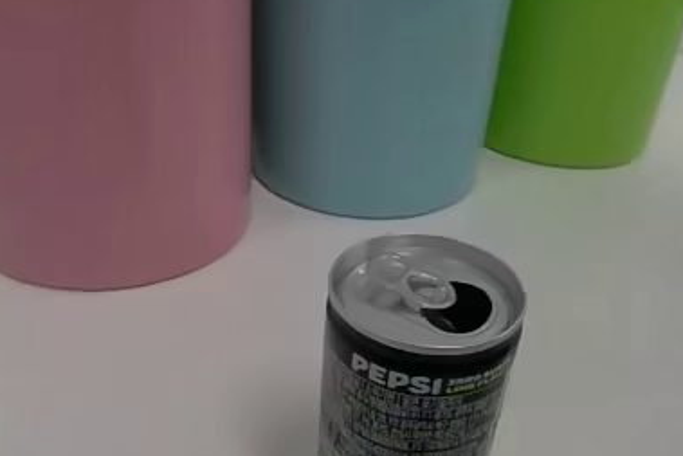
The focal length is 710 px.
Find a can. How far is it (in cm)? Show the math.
Location: (417, 437)
Edges: (319, 406), (498, 421)
Span in the image = √((498 - 319)² + (421 - 406)²) = 180 px
True span ≈ 5.1 cm
Distance = focal length · true span / span in the image = 710 · 5.1 / 180 = 20.1 cm
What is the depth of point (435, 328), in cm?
17.7
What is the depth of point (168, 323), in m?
0.33
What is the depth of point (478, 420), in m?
0.19
